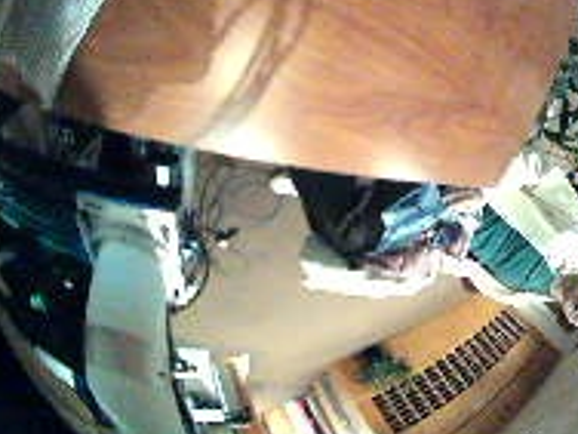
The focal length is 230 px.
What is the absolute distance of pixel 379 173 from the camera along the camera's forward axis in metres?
0.212

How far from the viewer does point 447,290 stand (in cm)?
341.7

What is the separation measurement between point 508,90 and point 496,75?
4.4 cm

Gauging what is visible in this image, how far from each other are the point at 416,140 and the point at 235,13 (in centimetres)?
19.0

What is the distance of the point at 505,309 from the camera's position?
3743 mm

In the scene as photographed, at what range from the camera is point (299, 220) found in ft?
4.486

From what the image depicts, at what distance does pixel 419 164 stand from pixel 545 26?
10.83 inches

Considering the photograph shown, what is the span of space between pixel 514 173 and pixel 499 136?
0.485m

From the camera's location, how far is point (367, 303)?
2.551m

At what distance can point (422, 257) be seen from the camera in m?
0.512

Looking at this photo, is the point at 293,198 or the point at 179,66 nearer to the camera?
the point at 179,66

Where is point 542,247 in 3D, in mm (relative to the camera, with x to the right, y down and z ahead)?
(705, 171, 434)

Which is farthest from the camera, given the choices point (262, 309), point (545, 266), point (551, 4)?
point (262, 309)

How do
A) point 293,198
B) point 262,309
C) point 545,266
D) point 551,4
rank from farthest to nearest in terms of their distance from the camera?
point 262,309, point 293,198, point 545,266, point 551,4

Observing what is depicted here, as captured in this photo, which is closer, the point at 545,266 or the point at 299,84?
the point at 299,84

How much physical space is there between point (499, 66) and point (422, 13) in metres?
0.134

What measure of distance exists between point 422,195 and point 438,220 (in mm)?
77

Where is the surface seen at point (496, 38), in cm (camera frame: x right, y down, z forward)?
(20.0, -16.8, 11.6)

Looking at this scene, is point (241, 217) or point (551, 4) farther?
point (241, 217)

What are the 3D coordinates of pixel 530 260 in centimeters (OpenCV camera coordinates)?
(73.4, 22.2, 50.5)

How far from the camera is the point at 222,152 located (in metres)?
0.170

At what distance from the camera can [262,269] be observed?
63.96 inches

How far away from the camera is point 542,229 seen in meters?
0.436
